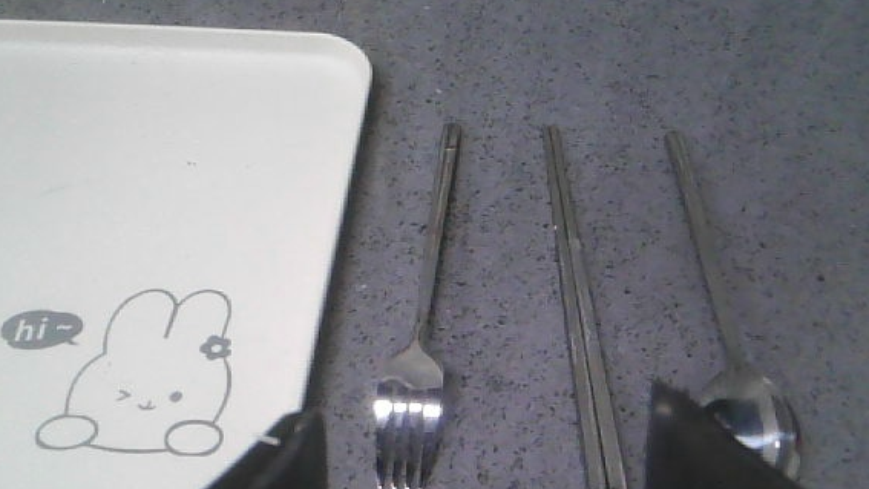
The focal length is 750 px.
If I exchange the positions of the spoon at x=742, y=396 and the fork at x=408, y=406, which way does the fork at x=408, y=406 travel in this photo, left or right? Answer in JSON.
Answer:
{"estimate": "right"}
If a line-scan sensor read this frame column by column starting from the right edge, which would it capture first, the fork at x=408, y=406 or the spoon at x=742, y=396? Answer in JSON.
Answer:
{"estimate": "the spoon"}
